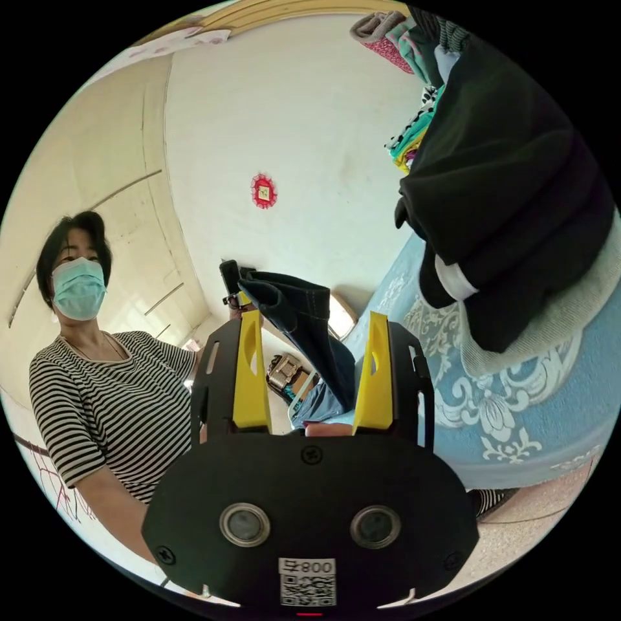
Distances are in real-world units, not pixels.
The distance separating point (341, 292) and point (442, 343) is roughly 60.8 inches.
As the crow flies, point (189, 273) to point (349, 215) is 147.5 inches.
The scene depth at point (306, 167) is 40.9 inches.
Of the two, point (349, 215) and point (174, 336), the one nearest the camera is point (349, 215).
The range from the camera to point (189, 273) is 134.4 inches.
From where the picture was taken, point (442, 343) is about 8.8 inches away.
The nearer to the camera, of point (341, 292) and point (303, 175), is point (303, 175).
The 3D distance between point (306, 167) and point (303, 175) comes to 2.8 inches.
